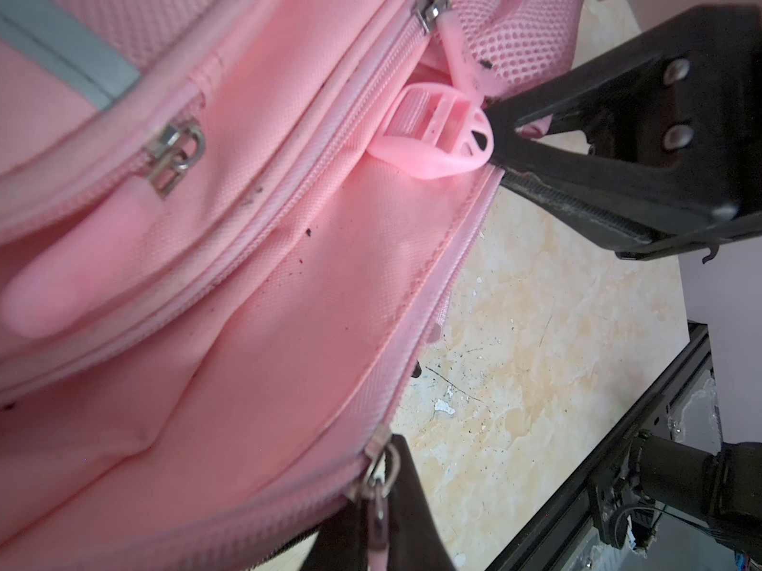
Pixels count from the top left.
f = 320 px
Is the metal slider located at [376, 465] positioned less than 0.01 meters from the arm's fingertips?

Nope.

